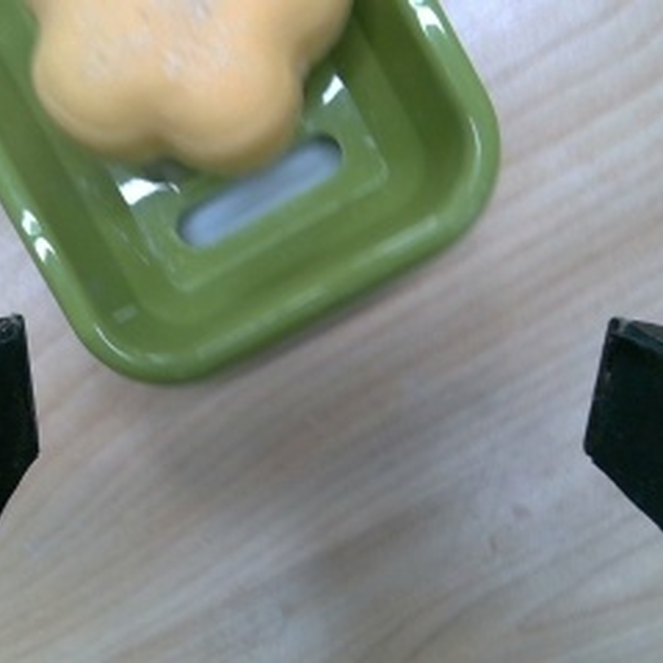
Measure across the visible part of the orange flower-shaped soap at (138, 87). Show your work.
Real size ≈ 4.9 cm
Edge pixels: (37, 87), (299, 87)
Size in the image = 299 - 37 = 262 px
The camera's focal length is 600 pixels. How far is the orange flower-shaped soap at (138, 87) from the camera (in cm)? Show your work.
Depth = focal length * real size / size in the image = 600 * 4.9 / 262 = 11.2 cm
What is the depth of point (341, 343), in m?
0.155
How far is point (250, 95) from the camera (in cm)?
10.8
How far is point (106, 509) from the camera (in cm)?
16.8
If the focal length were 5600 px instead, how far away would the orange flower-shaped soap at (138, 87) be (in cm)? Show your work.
Depth = focal length * real size / size in the image = 5600 * 4.9 / 262 = 104.7 cm
